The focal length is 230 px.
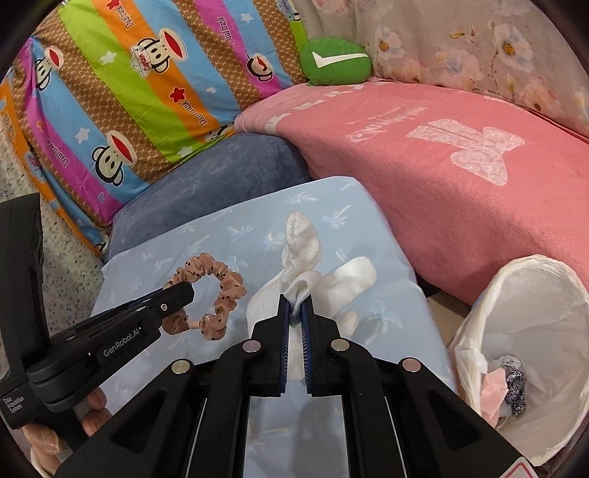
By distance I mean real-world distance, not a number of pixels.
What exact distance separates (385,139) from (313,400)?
0.425 m

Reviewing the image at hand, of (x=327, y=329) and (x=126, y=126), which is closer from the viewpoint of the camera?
(x=327, y=329)

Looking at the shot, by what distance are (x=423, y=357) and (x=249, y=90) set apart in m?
1.083

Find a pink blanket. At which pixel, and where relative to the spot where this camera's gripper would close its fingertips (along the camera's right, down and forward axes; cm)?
(460, 154), offset (27.2, -19.0, 15.3)

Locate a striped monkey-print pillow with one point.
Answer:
[129,81]

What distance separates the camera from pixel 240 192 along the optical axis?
658 mm

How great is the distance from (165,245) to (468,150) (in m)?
0.625

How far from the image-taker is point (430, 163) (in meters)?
0.295

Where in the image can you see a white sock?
(302,235)

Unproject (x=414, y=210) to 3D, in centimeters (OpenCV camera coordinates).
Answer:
(20.7, -6.5, 36.0)

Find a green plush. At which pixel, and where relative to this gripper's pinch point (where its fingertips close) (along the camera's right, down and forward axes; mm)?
[337, 61], offset (194, -918, 670)

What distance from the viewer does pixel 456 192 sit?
265 mm

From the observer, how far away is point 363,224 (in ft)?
1.020

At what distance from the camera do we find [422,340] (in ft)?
0.602

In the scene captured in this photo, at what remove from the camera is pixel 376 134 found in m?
0.395

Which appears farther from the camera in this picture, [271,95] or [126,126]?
[271,95]

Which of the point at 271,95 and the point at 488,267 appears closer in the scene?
the point at 488,267

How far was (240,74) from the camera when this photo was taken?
750 millimetres

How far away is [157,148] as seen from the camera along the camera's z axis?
0.735 metres

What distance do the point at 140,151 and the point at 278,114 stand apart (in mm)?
560

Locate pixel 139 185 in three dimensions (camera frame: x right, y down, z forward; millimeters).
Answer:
(-654, -260, 765)

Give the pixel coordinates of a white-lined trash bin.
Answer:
(545, 294)
